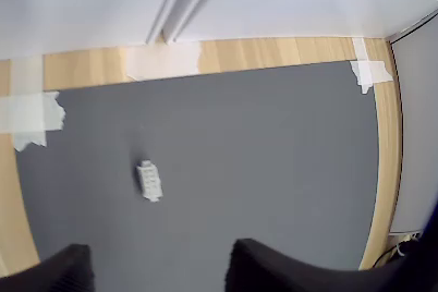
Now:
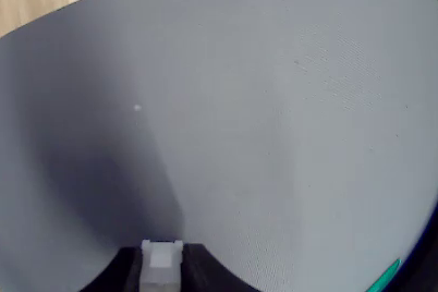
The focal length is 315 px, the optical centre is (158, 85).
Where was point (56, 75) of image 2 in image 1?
[112, 109]
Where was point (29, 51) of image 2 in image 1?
[102, 96]
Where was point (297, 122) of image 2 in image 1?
[202, 146]
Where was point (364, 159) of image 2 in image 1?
[238, 172]
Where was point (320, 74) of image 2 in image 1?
[216, 129]
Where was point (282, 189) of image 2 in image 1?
[193, 172]
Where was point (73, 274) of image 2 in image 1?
[93, 199]
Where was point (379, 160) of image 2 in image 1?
[251, 177]
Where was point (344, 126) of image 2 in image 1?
[226, 153]
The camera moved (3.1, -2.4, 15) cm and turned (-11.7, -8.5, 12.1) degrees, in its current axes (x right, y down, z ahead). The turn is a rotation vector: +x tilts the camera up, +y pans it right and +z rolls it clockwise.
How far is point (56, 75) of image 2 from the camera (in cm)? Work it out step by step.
In image 1: (112, 109)
Lens distortion: too large to triangulate
Depth by eye ≈ 8.9 cm
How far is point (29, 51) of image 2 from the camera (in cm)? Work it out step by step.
In image 1: (102, 96)
Lens distortion: too large to triangulate
Depth by eye ≈ 9.0 cm
